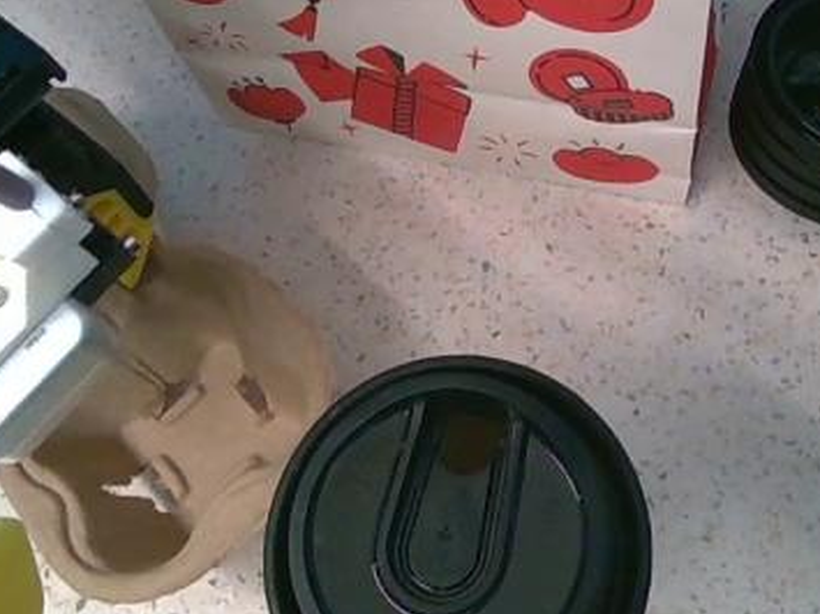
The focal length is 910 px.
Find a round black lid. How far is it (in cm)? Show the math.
Location: (456, 550)
Edge pixels: (264, 558), (650, 558)
Span in pixels = 650 − 264 = 386 px
True span ≈ 8.6 cm
Depth = focal length × true span ÷ span in pixels = 910 × 8.6 ÷ 386 = 20.3 cm
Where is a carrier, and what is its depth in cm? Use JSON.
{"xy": [206, 402], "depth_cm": 31.2}
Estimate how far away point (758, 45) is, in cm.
32.4
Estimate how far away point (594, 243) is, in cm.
36.0
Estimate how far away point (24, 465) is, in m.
0.285
